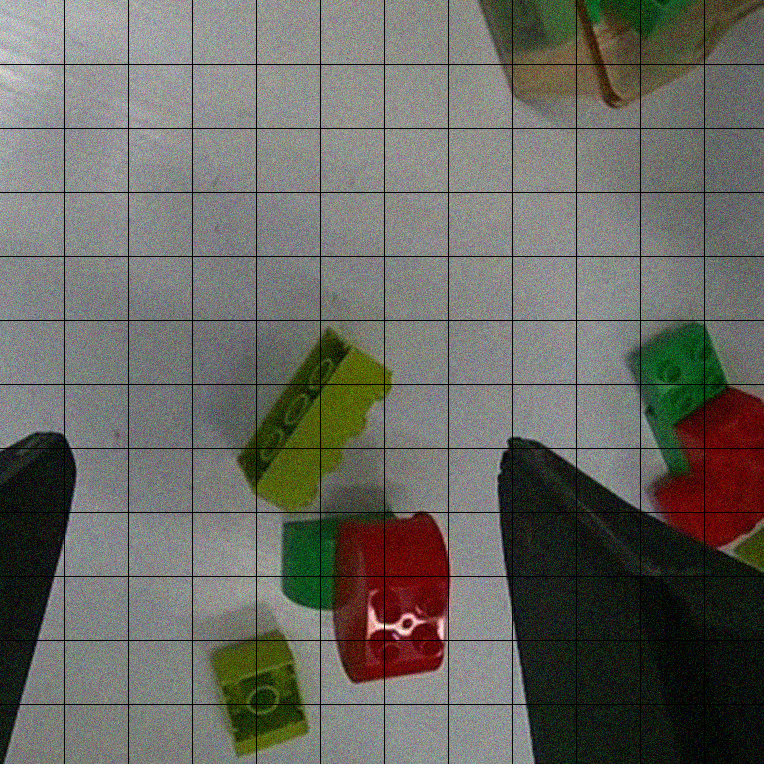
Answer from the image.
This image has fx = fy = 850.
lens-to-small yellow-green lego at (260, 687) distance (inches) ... 13
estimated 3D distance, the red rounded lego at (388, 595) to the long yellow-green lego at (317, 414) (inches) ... 3
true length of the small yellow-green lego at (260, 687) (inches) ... 2
